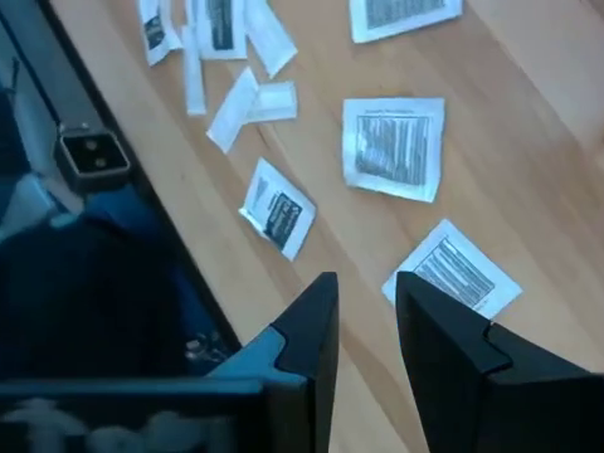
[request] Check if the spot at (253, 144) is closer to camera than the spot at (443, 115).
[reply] no
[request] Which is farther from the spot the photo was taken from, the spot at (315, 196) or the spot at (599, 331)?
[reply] Of the spot at (315, 196) and the spot at (599, 331), the one with the larger depth is the spot at (315, 196).
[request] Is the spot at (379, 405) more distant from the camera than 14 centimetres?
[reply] yes
